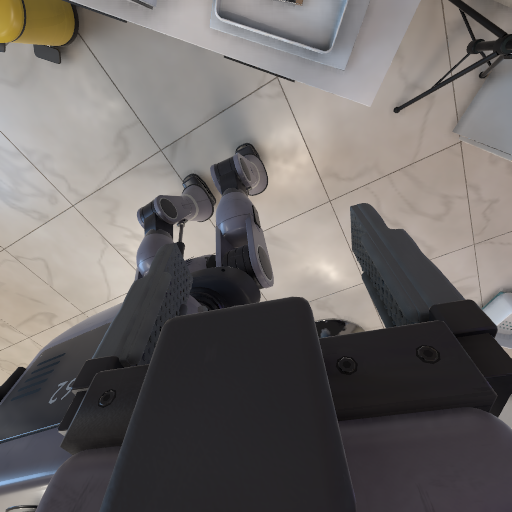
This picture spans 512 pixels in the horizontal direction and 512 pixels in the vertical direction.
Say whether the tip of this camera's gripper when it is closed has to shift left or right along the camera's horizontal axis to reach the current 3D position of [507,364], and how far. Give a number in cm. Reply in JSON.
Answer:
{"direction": "right", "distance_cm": 5.5}

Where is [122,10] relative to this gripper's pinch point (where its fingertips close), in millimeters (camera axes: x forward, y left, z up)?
(291, 219, 388)

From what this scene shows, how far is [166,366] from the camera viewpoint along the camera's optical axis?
0.049 meters

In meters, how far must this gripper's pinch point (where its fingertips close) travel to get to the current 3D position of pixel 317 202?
1.321

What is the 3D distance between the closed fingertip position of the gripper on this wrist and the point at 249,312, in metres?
0.105

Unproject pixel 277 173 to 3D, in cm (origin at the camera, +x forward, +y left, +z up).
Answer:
(133.9, -10.3, 39.5)

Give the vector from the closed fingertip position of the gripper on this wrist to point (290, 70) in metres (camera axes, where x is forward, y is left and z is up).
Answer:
(0.329, -0.055, 0.317)

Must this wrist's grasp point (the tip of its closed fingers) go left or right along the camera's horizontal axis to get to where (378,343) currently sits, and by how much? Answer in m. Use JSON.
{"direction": "right", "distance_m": 0.024}

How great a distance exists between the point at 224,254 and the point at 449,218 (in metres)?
1.309

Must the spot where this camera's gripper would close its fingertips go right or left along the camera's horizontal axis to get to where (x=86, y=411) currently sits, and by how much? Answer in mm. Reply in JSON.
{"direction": "left", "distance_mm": 48}

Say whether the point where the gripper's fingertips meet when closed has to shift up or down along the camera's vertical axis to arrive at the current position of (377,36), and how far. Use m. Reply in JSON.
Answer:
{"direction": "up", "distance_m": 0.352}

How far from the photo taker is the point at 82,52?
109.5cm

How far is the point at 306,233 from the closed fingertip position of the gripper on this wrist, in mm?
1394

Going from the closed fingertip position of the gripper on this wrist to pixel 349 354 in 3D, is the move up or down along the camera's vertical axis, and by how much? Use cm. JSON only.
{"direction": "down", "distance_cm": 2.9}

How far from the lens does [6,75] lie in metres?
1.150

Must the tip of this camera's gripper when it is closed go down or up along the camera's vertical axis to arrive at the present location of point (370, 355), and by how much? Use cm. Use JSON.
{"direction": "down", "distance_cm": 2.9}

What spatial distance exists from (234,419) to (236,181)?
0.835 m

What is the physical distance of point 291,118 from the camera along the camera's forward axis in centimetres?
120.1

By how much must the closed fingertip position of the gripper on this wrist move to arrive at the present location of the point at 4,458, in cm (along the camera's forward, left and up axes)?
(13.8, 27.1, -22.0)

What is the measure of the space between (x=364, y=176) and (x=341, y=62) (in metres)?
0.936
